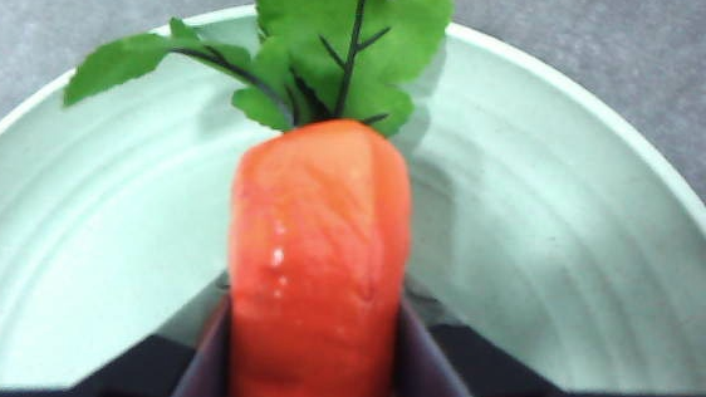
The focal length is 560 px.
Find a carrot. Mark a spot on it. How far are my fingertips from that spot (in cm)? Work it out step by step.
Where the fingertips would meet: at (313, 282), depth ≈ 13.4 cm
Carrot: at (319, 243), depth ≈ 10.1 cm
Forward = object depth - fingertip depth = 10.1 - 13.4 = -3.3 cm
Right of the fingertips ≈ 0.1 cm
Down from the fingertips ≈ -1.3 cm
Total distance = √(forward² + right² + down²) = √((-3.3)² + 0.1² + (-1.3)²) = 3.5 cm
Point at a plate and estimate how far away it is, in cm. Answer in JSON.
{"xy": [73, 230], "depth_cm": 16.3}
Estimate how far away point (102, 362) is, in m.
0.15
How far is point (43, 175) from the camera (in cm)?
16.1
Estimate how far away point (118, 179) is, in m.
0.17
